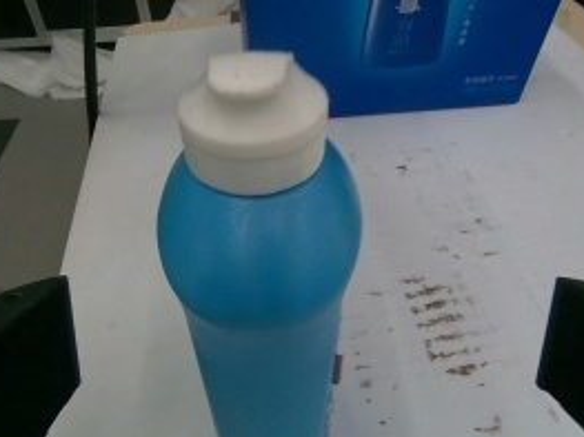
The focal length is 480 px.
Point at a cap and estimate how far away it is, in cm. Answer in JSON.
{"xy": [254, 114], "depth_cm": 9.2}
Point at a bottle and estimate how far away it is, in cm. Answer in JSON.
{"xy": [260, 205], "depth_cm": 10.3}
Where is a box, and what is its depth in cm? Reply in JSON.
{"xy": [400, 54], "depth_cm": 39.3}
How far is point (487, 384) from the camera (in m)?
0.257
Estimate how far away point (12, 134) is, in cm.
161.8
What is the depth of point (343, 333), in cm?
28.2
